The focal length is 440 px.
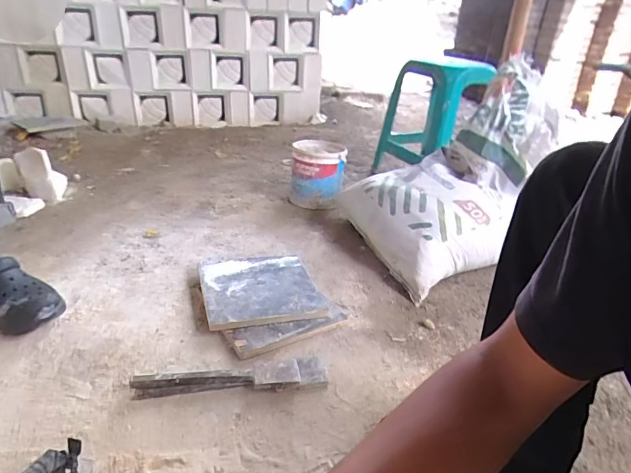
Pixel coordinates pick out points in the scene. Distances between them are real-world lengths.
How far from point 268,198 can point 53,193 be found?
0.653m

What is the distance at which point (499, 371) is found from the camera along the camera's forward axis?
1.112ft

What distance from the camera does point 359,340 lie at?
0.896 metres

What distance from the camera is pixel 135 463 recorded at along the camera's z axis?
24.64 inches

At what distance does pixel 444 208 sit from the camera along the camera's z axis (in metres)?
1.061

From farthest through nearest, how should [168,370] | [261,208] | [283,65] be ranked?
[283,65]
[261,208]
[168,370]

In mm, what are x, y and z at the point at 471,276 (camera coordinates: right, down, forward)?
(400, 103, 1125)

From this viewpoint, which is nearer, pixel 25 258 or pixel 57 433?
pixel 57 433

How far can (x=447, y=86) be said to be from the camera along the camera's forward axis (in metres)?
1.563

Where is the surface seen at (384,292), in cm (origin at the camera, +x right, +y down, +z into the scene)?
(16.5, 13.5, 105.5)

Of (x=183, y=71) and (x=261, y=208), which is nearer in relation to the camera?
(x=261, y=208)

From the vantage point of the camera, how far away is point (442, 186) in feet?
3.671

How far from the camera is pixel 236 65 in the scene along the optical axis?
2.285 meters

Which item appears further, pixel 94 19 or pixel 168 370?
pixel 94 19

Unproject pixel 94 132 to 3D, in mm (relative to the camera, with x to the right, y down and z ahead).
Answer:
(-932, -440, 1856)

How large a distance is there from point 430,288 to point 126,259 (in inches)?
28.61

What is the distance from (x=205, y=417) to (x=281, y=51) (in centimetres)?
246.5

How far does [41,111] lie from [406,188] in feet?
5.504

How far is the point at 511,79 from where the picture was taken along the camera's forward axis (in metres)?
1.106

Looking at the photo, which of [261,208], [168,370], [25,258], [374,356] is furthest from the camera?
[261,208]

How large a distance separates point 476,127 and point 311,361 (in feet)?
2.332

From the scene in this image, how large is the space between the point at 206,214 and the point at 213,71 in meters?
1.171

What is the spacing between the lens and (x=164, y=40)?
181.9 centimetres
